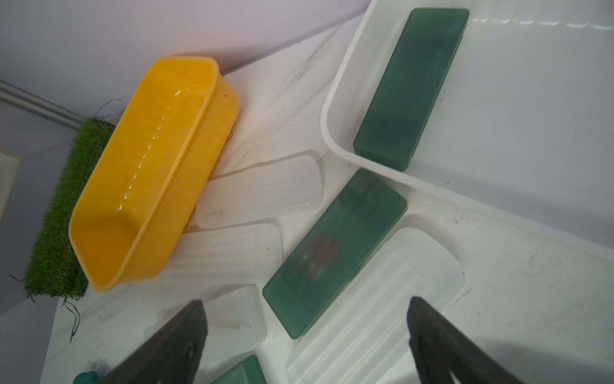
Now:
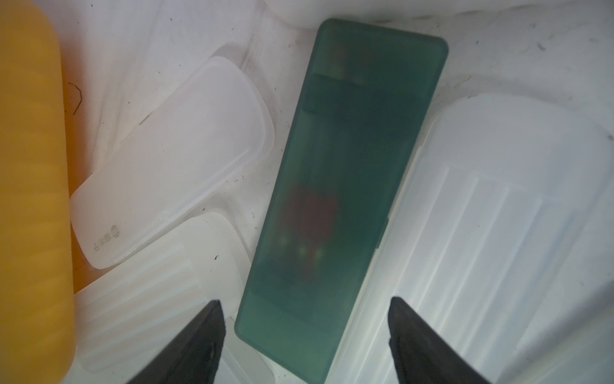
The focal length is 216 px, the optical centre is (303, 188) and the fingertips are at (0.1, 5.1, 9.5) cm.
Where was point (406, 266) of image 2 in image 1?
[360, 296]
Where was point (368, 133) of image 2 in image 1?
[364, 223]
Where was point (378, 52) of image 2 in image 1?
[379, 192]
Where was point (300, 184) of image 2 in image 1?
[324, 232]
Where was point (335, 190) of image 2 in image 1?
[339, 243]
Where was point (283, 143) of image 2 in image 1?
[324, 209]
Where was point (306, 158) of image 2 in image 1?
[332, 221]
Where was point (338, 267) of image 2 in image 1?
[327, 280]
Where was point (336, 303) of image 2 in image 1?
[319, 297]
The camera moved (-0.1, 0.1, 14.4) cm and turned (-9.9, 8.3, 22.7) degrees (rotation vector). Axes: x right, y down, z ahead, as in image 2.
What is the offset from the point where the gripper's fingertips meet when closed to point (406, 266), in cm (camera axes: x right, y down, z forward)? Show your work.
In image 1: (360, 296)
Lens distortion: small
Corrected for the turn = (360, 296) rotated by (9.9, -8.3, -22.7) degrees = (353, 229)
Parallax in x = 353 - 406 = -53 px
Pixels from centre = 353 - 303 = 50 px
Depth = (focal length * move right - pixels from centre * move ahead) / parallax = (216 * (-0.1) - 50 * 14.4) / (-53) = (-21.6 - 720) / (-53) = -741.6 / (-53) = 14.0 cm
Right of the camera ≈ 6.7 cm
Down from the camera ≈ 4.7 cm
From the fingertips = (right, down, depth) - fingertips = (6.7, 4.7, 14.0) - (0.1, 5.1, 9.5) = (6.6, -0.4, 4.5) cm
Is that point where the fingertips would close? no
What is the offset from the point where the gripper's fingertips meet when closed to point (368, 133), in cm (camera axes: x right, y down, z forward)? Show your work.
In image 1: (364, 223)
Lens distortion: small
Corrected for the turn = (364, 223) rotated by (9.9, -8.3, -22.7) degrees = (333, 167)
Parallax in x = 333 - 368 = -35 px
Pixels from centre = 333 - 303 = 30 px
Depth = (focal length * move right - pixels from centre * move ahead) / parallax = (216 * (-0.1) - 30 * 14.4) / (-35) = (-21.6 - 432) / (-35) = -453.6 / (-35) = 13.0 cm
Right of the camera ≈ 4.0 cm
Down from the camera ≈ -3.0 cm
From the fingertips = (right, down, depth) - fingertips = (4.0, -3.0, 13.0) - (0.1, 5.1, 9.5) = (3.9, -8.1, 3.5) cm
Is that point where the fingertips would close? no
